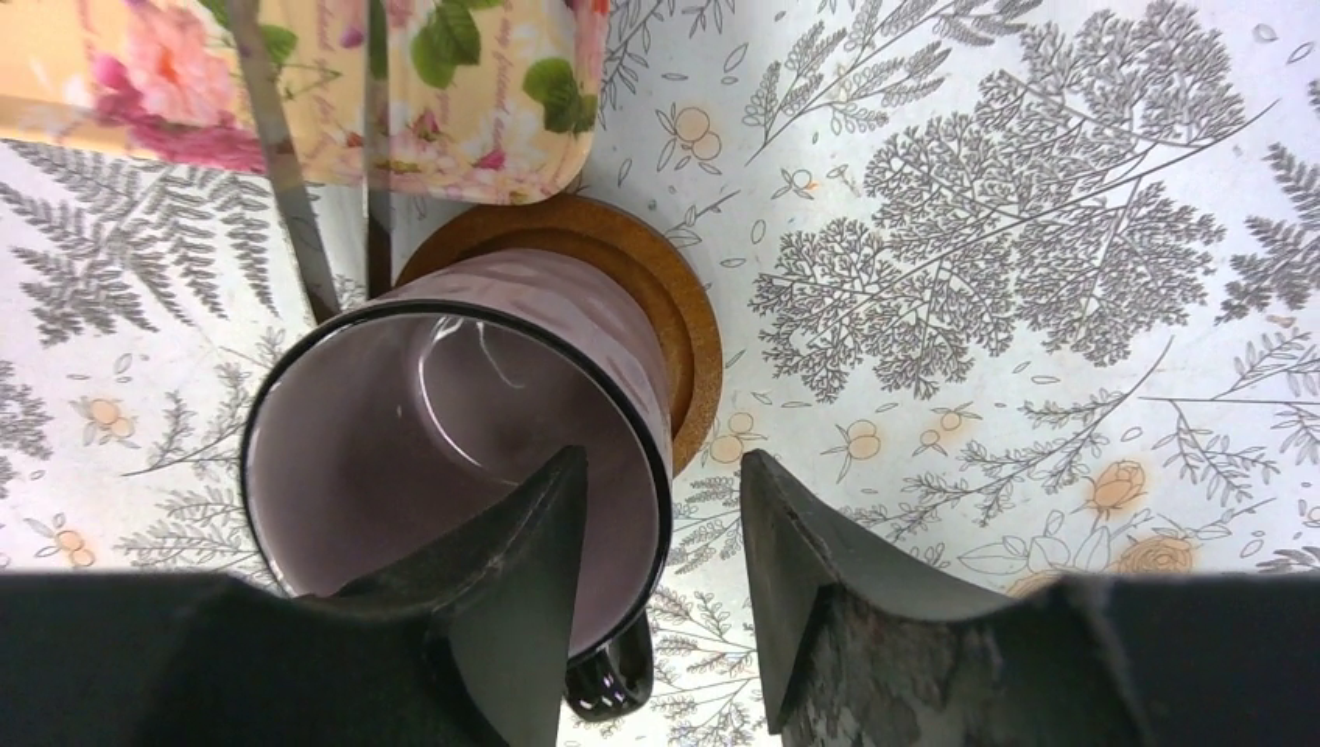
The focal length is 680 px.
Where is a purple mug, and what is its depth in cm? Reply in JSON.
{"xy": [492, 366], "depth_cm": 21.3}
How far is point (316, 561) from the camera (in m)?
0.148
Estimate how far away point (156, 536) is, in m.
0.254
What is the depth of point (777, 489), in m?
0.113
